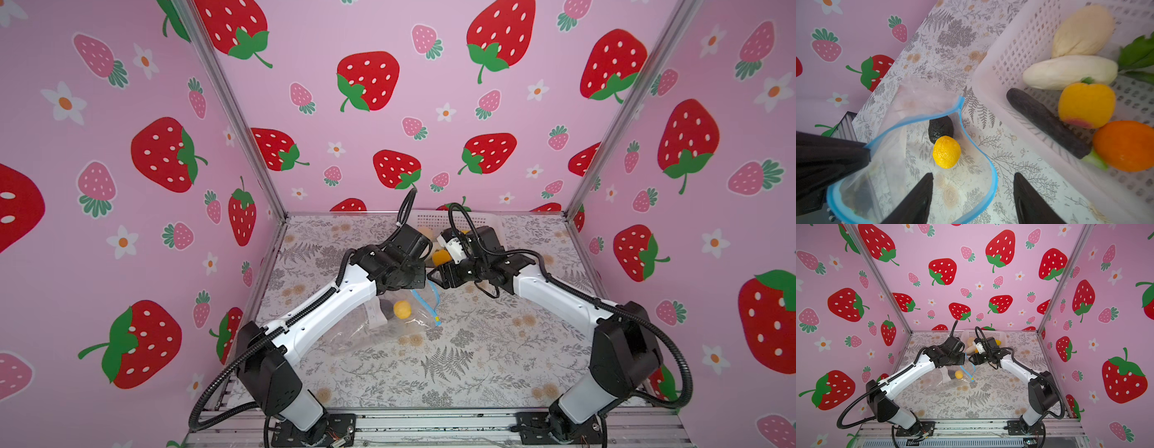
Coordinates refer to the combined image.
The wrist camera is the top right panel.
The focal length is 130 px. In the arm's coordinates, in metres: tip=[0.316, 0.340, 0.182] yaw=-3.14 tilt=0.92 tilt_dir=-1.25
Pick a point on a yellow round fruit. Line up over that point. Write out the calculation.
Yellow round fruit: at (946, 151)
Going straight down, the gripper lands at: (1005, 170)
Offset right in the picture ≈ -0.091 m
Offset up in the picture ≈ 0.030 m
Picture right, in the arm's axes = (cos(yaw), sin(yaw)) = (cos(-3.14), sin(-3.14)) = (-1.000, -0.002)
Picture up, in the arm's axes = (-sin(yaw), cos(yaw)) = (0.002, -1.000)
Move = offset right · picture right + offset up · picture up = -0.091 · (-1.000, -0.002) + 0.030 · (0.002, -1.000) = (0.091, -0.030) m
Target = tip + move = (0.316, 0.340) + (0.091, -0.030) = (0.407, 0.310) m
Distance to move = √(0.091² + (-0.030)²) = 0.096 m
Lined up already (within 0.02 m)? 0.096 ≥ 0.02, so no
